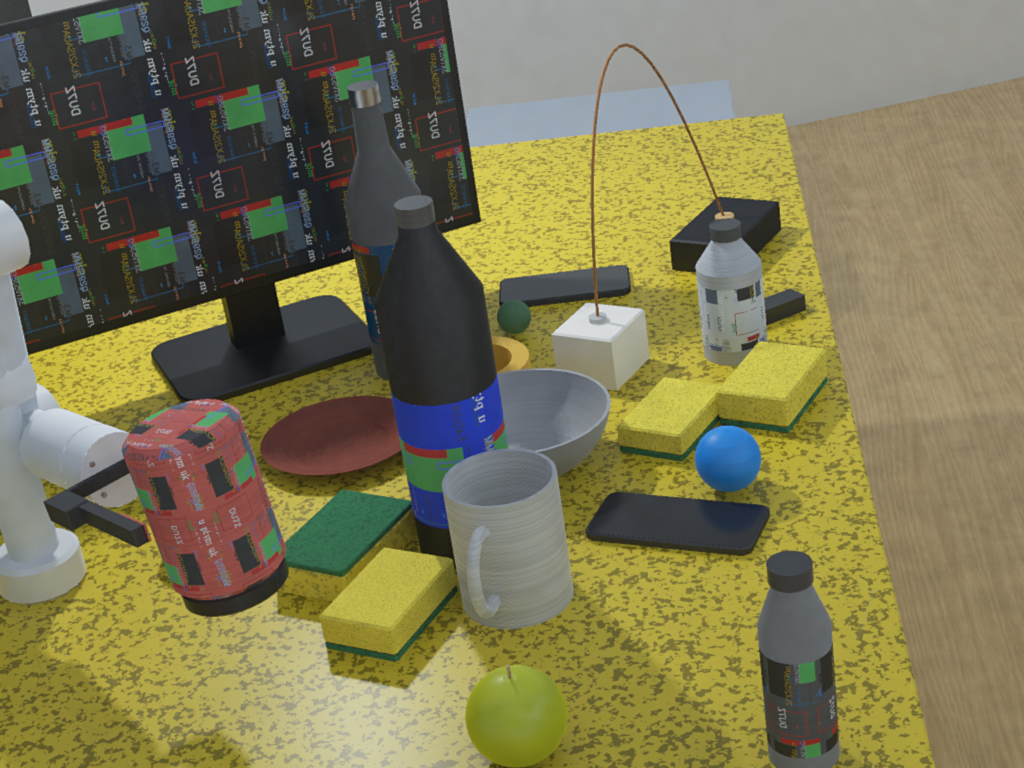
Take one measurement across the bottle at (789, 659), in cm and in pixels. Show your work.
Actual size ~ 4.7 cm
Edge pixels: (760, 662), (833, 657)
Apparent size = sqrt((833 - 760)**2 + (662 - 657)**2) = 73 px
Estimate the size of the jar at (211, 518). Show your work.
Actual size ~ 15.5 cm
Edge pixels: (171, 407), (245, 609)
Apparent size = sqrt((245 - 171)**2 + (609 - 407)**2) = 215 px
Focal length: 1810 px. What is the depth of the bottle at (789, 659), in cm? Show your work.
Distance = focal length * actual size / apparent size = 1810 * 4.7 / 73 = 116.5 cm
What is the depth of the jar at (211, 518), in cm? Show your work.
Distance = focal length * actual size / apparent size = 1810 * 15.5 / 215 = 130.5 cm
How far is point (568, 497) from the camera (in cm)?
158.6
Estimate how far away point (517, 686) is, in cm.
124.2
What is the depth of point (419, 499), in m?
1.492
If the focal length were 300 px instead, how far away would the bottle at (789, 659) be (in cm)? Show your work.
Distance = focal length * actual size / apparent size = 300 * 4.7 / 73 = 19.3 cm
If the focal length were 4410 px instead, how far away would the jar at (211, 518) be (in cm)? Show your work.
Distance = focal length * actual size / apparent size = 4410 * 15.5 / 215 = 317.9 cm
